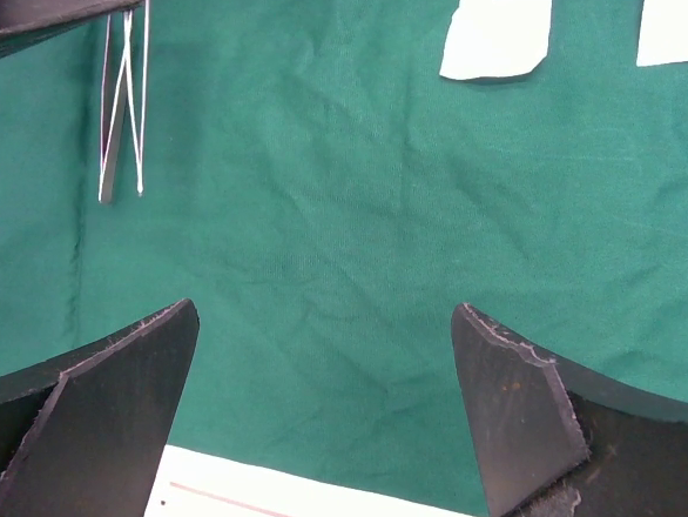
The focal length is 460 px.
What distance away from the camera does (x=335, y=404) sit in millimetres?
271

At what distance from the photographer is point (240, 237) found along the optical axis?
28.7 centimetres

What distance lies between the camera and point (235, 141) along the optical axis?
28.7 cm

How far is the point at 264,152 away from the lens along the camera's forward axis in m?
0.281

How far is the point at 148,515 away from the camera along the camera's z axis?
1.017ft

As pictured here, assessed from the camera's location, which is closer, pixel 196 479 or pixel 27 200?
pixel 196 479

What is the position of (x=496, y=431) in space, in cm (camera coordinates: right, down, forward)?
(3.6, 4.1, 10.7)

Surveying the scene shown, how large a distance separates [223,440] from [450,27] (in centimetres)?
28.0

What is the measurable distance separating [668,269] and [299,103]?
21.5 centimetres

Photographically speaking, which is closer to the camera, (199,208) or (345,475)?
(345,475)

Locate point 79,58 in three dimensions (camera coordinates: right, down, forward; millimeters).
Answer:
(-184, -139, 317)

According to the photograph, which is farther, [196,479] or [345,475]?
[196,479]

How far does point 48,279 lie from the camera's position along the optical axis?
329mm

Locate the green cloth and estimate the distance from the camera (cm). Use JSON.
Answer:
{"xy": [319, 208], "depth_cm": 27.2}

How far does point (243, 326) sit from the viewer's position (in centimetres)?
28.8

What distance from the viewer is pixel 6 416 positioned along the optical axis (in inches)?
2.58

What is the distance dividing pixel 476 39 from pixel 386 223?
108 mm

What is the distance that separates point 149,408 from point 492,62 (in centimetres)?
22.6
